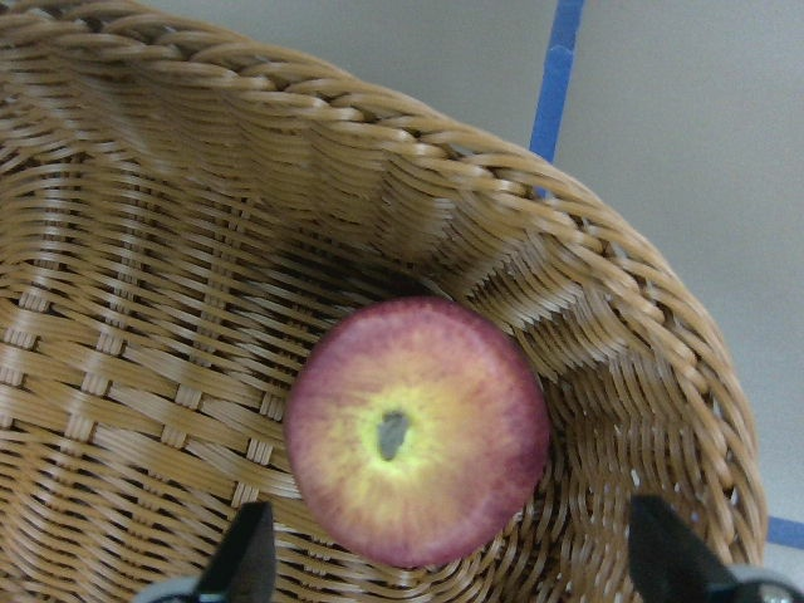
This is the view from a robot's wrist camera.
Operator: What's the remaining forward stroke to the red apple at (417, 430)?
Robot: 5 mm.
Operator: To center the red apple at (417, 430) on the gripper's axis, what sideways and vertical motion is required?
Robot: 8 mm to the left; 21 mm up.
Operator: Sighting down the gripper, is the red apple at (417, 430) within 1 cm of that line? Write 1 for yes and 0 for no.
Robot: 0
